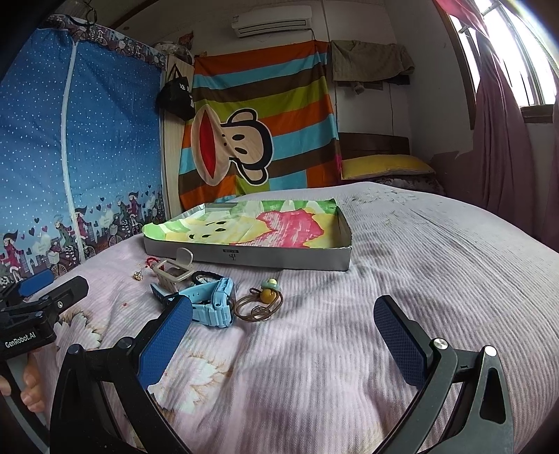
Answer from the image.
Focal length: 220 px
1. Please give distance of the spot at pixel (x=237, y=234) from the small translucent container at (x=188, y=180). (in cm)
small translucent container not found
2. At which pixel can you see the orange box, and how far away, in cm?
no orange box in this image
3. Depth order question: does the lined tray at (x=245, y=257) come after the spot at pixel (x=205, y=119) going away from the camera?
no
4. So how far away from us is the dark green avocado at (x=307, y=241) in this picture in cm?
not in view
